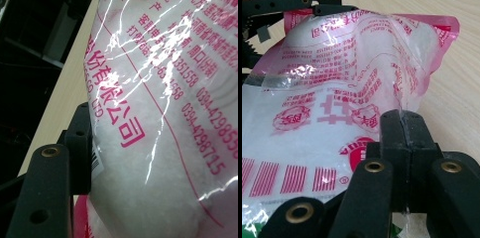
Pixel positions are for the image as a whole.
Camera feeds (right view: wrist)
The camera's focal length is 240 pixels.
Pixel (393, 151) lies at roughly 80 mm from the camera.
In this image, the depth of pixel (307, 4) is roughly 167 mm.
Pixel (458, 140) lies at roughly 247 mm from the camera.
From the look of it, pixel (342, 208) is 57 mm from the camera.
Along the depth axis, pixel (474, 12) lies beyond pixel (452, 145) by 84 mm.
The camera is separated from pixel (278, 32) by 436 mm.
